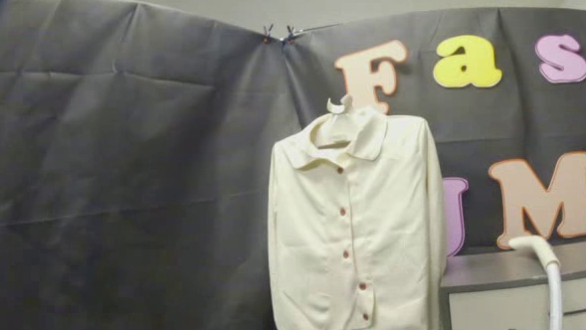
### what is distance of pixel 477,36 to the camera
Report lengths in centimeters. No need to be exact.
93 centimeters

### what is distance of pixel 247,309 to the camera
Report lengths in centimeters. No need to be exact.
84 centimeters

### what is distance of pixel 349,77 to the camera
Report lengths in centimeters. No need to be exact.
111 centimeters

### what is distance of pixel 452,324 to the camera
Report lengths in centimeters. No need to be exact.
49 centimeters

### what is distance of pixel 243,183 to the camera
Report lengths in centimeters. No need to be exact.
99 centimeters

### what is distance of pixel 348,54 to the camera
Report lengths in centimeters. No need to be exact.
115 centimeters

